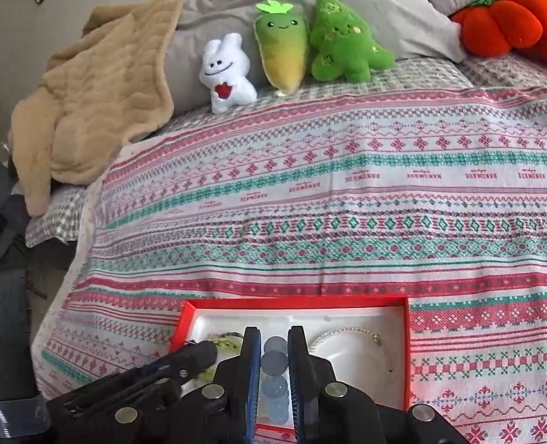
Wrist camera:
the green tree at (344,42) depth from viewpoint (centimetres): 47.5
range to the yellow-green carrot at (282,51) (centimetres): 51.9
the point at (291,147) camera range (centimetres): 40.5
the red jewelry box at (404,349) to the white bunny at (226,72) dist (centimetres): 62.6
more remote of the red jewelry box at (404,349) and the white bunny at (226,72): white bunny
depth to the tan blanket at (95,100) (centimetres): 76.9
